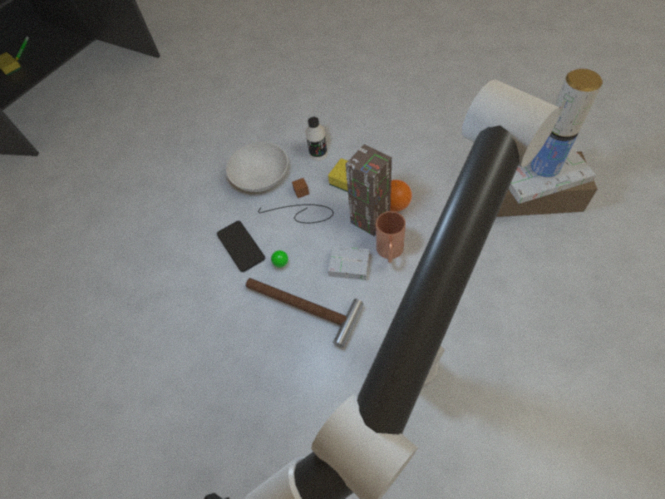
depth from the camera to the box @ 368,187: 100.1 cm
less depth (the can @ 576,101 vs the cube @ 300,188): The can
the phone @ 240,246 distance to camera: 115.6 cm
